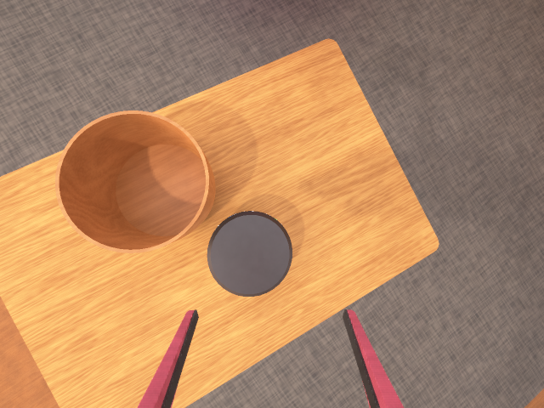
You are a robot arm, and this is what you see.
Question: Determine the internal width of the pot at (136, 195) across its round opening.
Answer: 11 cm

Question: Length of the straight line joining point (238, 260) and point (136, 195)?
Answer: 13 cm

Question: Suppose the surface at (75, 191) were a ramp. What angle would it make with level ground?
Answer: 89°

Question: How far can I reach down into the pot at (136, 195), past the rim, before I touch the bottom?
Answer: 6 cm

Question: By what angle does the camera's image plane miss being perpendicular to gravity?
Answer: 7°

